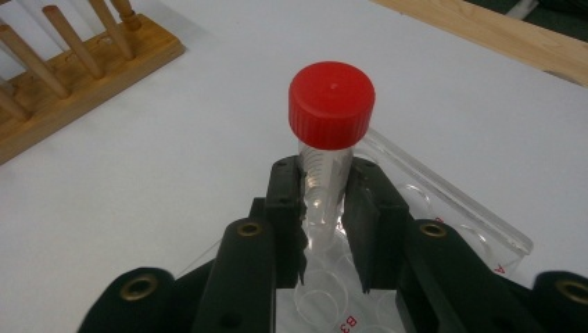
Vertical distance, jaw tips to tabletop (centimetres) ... 7.8
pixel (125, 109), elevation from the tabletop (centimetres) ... 0.0
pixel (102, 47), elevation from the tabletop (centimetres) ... 1.6
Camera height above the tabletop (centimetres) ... 17.6
